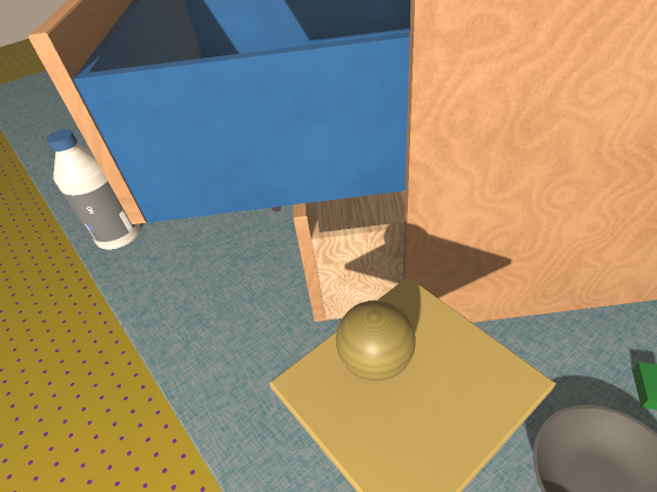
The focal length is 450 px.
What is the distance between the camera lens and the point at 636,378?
425 mm

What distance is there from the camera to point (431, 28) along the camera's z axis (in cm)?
27.3

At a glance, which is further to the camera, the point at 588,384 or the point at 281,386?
the point at 588,384

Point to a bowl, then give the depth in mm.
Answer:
(612, 476), 368 mm

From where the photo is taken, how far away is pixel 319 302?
47.6 centimetres

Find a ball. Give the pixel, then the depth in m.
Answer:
[375,341], 0.204 m

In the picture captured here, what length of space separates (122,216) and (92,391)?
96.8 cm

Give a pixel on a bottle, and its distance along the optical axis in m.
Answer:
(89,193), 0.577 m

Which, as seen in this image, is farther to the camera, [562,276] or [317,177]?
[562,276]

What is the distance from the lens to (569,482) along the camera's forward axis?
368mm

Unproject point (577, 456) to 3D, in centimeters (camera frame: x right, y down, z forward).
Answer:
(21.6, 18.3, 38.2)

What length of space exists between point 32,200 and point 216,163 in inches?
86.14

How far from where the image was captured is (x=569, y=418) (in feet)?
1.269

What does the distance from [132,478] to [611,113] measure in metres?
1.301

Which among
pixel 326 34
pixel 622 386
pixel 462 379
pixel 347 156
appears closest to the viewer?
pixel 462 379

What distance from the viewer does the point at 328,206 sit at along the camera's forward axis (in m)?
0.640

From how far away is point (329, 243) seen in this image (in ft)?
1.376

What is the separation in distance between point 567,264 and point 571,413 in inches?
5.53

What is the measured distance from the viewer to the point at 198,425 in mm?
441

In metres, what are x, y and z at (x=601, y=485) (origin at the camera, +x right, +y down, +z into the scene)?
(0.226, 0.199, 0.364)

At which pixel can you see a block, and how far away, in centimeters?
(652, 386), 40.6 centimeters
